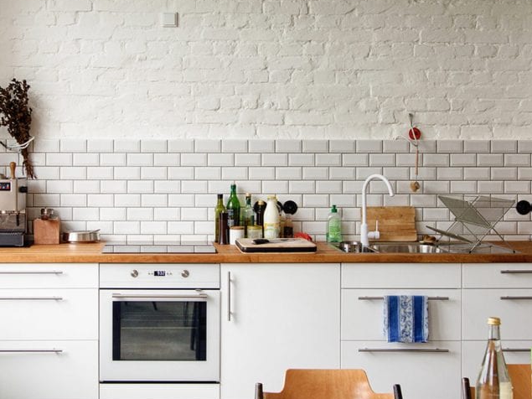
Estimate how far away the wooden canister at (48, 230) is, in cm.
438.3
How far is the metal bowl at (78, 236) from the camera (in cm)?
438.3
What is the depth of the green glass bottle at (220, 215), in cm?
445.3
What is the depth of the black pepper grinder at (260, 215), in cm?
451.6
